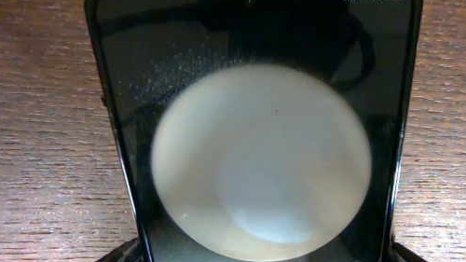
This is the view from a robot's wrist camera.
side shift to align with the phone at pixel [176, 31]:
0.8 in to the left
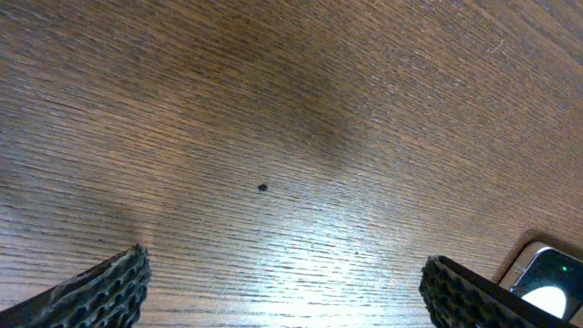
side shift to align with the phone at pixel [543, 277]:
5.7 in to the right
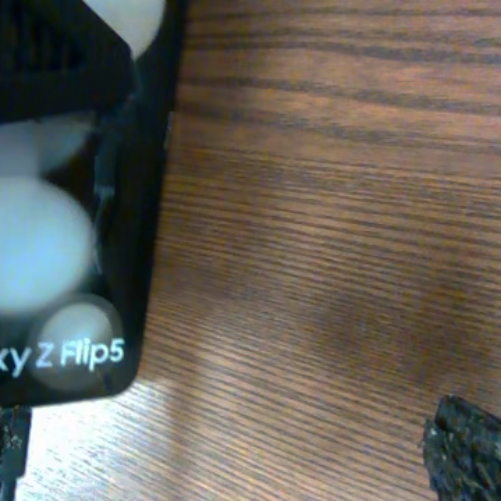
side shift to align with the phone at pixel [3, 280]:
2.2 in to the left
